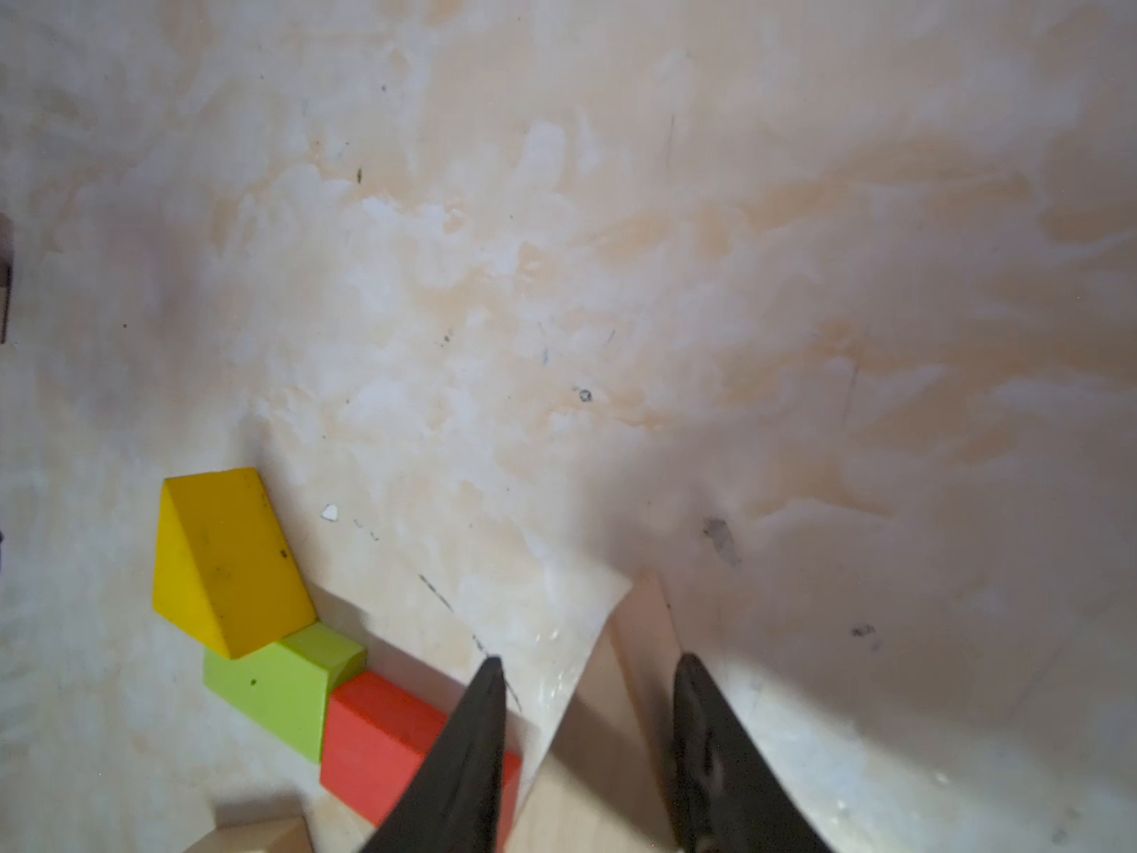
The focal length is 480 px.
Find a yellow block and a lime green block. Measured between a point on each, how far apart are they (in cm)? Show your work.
Yellow block: pixel (231, 593), depth ≈ 14.7 cm
Lime green block: pixel (278, 682), depth ≈ 15.2 cm
Difference across the image ≈ 3.0 cm
Depth difference = 15.2 - 14.7 = 0.5 cm
Total distance = sqrt(difference across the image^2 + depth difference^2) = sqrt(3.0^2 + 0.5^2) = 3.0 cm
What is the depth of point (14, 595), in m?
0.264
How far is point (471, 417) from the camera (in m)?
0.138
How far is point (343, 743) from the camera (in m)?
0.141
